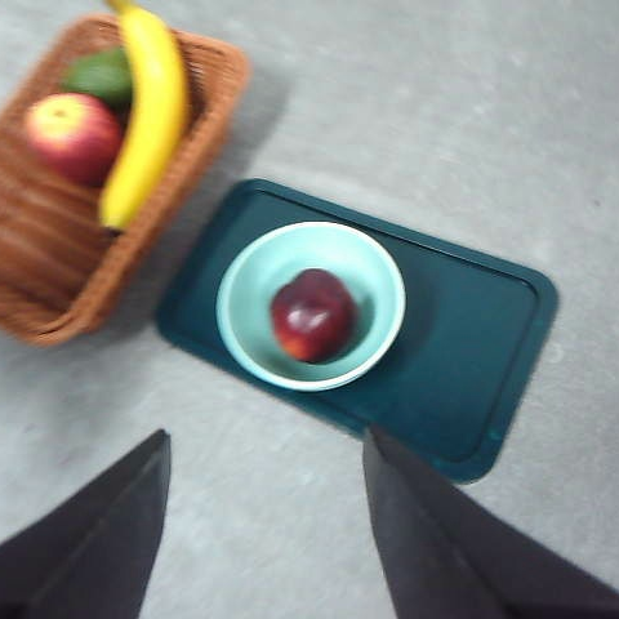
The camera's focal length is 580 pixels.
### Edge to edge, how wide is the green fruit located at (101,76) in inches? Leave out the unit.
2.2

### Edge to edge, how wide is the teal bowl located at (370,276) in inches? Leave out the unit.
4.9

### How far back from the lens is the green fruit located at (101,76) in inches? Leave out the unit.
19.8

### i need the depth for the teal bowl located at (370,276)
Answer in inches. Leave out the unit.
16.1

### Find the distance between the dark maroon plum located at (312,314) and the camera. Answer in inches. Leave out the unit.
14.7

